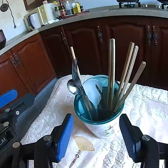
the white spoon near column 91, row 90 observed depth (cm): 26.9
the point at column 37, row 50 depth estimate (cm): 117.7
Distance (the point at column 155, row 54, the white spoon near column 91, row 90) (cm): 70.1
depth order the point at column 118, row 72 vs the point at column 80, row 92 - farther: point at column 118, row 72
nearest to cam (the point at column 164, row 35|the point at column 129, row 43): point at column 164, row 35
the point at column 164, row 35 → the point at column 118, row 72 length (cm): 52.7
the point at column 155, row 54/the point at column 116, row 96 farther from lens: point at column 155, row 54
